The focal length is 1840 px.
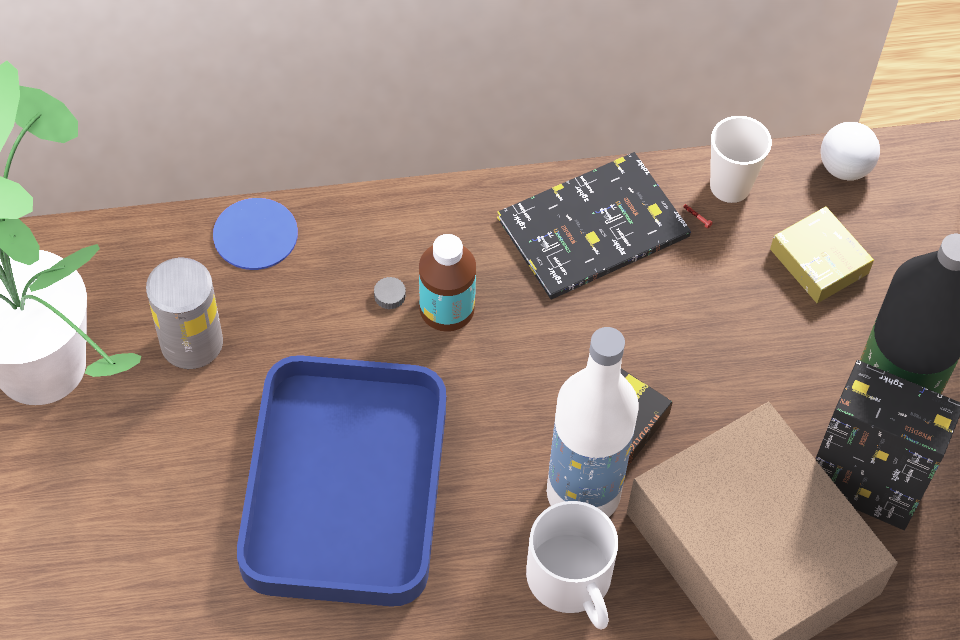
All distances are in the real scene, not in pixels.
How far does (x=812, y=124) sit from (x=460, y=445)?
3.338 ft

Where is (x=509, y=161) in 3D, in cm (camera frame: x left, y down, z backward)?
(-4.3, -22.8, -264.9)

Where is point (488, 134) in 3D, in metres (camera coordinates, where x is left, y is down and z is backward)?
(-0.012, -0.261, -2.586)

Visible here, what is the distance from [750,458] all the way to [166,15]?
3.135 ft

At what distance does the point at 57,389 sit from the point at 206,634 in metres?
0.306

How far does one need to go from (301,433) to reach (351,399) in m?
0.064

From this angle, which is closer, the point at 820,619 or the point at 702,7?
the point at 820,619

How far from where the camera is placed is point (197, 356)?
6.279 feet

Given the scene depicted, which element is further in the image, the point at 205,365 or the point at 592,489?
the point at 205,365

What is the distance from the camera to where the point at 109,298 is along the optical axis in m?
1.981

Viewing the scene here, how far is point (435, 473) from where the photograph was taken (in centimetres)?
184.4

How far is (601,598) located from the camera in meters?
1.743

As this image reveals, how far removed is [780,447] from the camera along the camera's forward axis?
181.5 centimetres

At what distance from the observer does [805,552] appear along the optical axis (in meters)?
1.758

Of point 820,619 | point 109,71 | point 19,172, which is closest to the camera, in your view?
point 820,619

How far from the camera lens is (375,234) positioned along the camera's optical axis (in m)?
2.031

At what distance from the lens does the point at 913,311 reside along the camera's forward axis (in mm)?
1709
